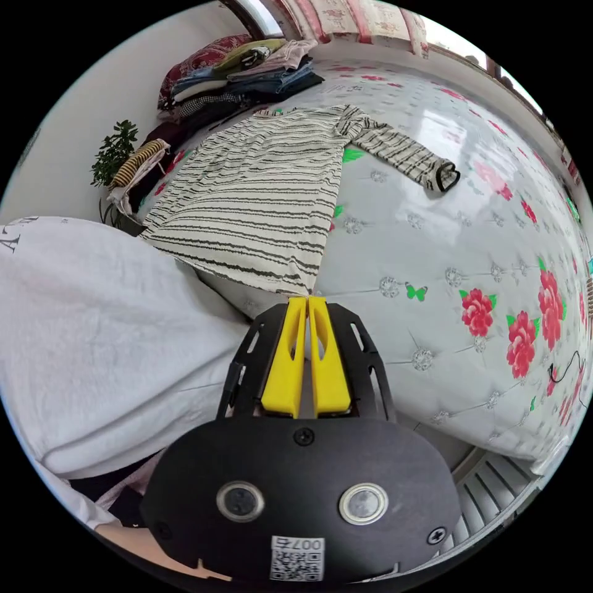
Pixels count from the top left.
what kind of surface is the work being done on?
A shiny pale cover with red flowers and green accents printed on it.
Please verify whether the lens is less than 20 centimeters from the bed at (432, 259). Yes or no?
No
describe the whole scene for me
A black gripper with yellow fingers points at a striped garment spread on a shiny floral-printed surface. Someone in a white top is on the left, and a pile of folded clothes and a green plant sit towards the back. Patterned curtains hang at the top of the view.
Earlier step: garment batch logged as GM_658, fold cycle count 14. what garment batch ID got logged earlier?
GM_658
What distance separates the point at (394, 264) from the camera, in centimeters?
29.6 centimeters
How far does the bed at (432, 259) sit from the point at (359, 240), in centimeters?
15.6 centimeters
